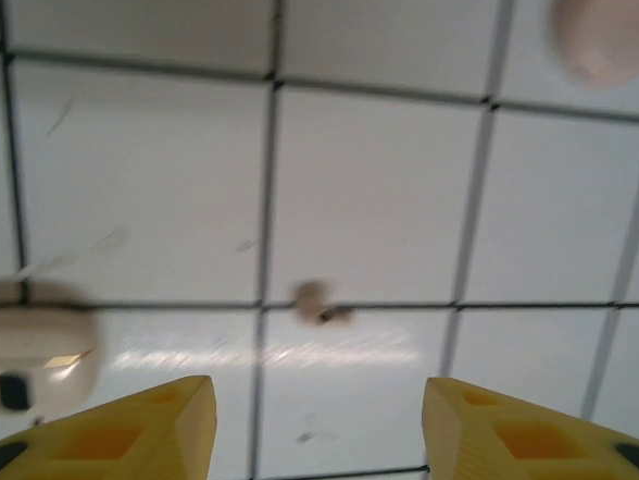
Which one's further back, the earbud at 315,300 or the spot at 88,196?
Answer: The earbud at 315,300.
Calculate the distance from the disc at 612,26 to the earbud at 315,300.
Answer: 0.173m.
please estimate depth for the spot at 109,257
Answer: 0.181m.
Tell which is farther away: the spot at 461,419 or the spot at 352,159.
Answer: The spot at 352,159.
What's the range from the camera to the rounded whitish charging case at 26,358?
Answer: 0.164m.
